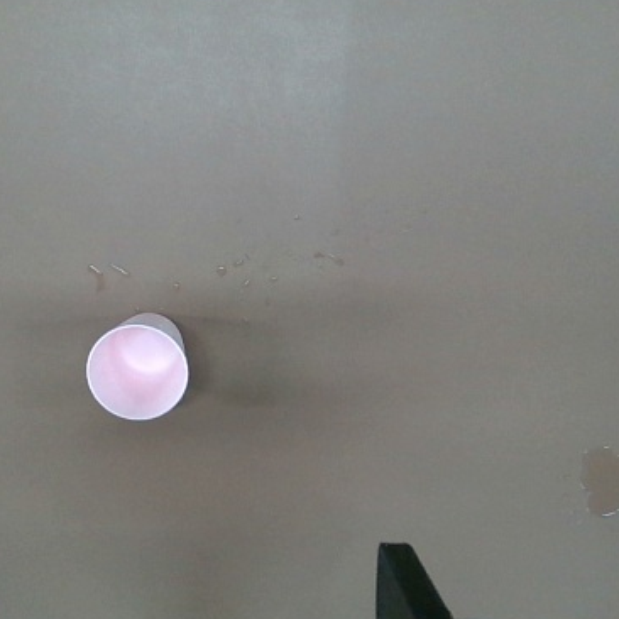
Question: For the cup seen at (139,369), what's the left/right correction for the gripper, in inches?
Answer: I'd say 2.6 in to the left.

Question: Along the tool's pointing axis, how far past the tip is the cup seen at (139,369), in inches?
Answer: 15.8 in from the fingertips.

